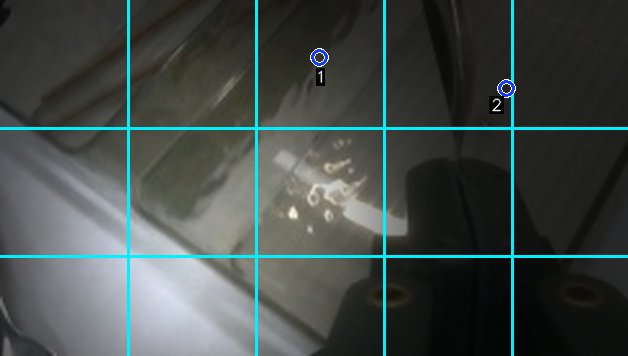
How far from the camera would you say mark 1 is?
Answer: 275 millimeters
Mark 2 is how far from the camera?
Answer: 279 millimeters
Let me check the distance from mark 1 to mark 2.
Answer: 98 millimeters
